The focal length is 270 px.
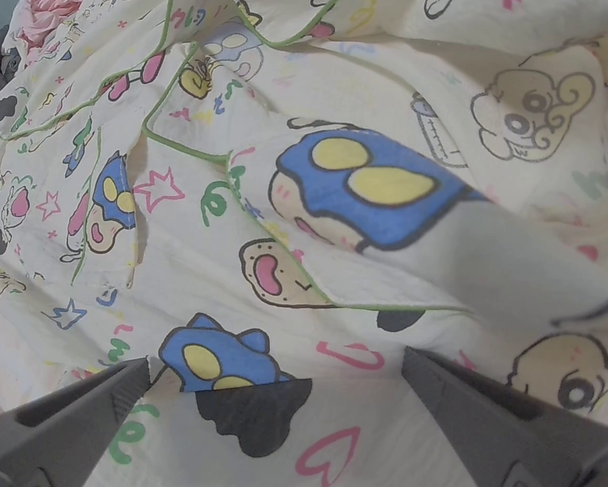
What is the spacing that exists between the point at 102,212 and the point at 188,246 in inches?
2.23

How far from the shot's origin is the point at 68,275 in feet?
0.345

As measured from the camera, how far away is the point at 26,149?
0.173m

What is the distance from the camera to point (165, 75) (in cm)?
11.6

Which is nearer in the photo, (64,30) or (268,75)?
(268,75)

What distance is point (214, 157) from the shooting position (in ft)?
0.326

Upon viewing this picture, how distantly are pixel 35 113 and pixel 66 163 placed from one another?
0.147 metres

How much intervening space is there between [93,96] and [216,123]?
149 millimetres

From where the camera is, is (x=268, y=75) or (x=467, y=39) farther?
(x=268, y=75)

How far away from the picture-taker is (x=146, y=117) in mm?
118

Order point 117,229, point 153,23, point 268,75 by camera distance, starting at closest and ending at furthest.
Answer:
point 117,229
point 268,75
point 153,23

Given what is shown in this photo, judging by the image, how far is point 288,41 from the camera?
0.114 metres

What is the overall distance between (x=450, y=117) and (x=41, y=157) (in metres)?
0.287

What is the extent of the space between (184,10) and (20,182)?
20.3 centimetres

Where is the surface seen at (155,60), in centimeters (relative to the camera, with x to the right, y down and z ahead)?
(-8.5, -10.7, 12.2)

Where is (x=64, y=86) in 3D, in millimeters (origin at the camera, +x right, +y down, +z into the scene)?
(-227, -150, 172)

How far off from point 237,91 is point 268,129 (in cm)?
2.4

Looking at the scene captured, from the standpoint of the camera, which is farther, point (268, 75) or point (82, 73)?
point (82, 73)

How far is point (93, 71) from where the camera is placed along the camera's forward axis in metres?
0.164

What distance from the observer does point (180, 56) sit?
119 mm

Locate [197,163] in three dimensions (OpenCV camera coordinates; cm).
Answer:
(-4.4, -3.4, 10.5)

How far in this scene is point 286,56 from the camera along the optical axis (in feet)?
0.400

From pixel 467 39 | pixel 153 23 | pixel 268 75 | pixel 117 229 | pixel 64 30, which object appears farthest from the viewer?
pixel 64 30
